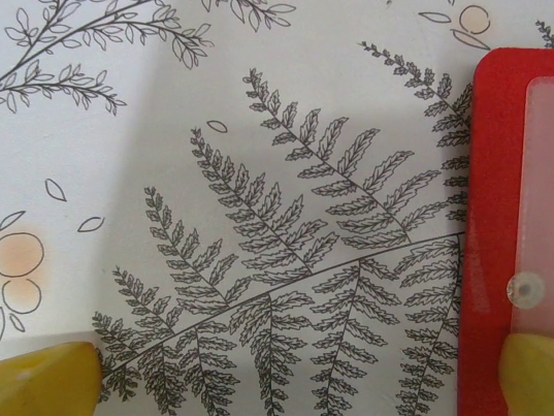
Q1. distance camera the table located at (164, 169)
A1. 99 millimeters

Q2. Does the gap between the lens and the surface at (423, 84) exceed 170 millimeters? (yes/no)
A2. No

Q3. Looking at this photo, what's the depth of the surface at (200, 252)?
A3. 98 millimeters

